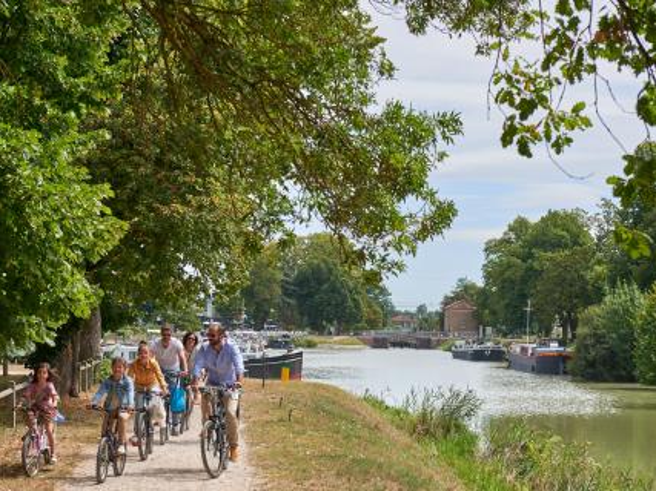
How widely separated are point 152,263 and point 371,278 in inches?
513

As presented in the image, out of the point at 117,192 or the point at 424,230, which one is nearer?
the point at 424,230

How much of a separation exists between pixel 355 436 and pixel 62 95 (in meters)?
7.33

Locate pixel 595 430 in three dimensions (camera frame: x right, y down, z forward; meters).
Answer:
(7.85, 5.44, 34.13)

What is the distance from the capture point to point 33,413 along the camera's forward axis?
1423cm

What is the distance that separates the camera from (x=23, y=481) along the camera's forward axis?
545 inches

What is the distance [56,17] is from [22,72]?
90 centimetres

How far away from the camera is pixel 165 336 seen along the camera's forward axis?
1795cm

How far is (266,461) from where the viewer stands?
15.6 meters

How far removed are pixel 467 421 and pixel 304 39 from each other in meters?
21.0

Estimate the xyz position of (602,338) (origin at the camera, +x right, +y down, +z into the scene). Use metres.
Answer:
(16.55, 5.60, 69.92)

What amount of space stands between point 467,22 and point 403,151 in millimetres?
2282

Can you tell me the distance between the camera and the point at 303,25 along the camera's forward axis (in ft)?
28.9

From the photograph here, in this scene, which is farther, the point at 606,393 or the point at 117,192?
the point at 606,393

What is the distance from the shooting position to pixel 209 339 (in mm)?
14408

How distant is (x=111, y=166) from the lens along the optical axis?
870 inches

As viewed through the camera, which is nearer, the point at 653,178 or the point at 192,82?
the point at 653,178

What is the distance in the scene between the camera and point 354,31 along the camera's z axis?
9.66 metres

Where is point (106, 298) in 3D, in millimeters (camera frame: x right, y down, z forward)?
(-5144, 1233, 27406)

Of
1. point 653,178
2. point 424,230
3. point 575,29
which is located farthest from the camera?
point 424,230

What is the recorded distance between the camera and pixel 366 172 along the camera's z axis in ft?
30.3

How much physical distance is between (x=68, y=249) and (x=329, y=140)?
700cm

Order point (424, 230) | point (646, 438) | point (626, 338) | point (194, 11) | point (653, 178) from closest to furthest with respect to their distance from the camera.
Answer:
point (653, 178), point (194, 11), point (424, 230), point (646, 438), point (626, 338)
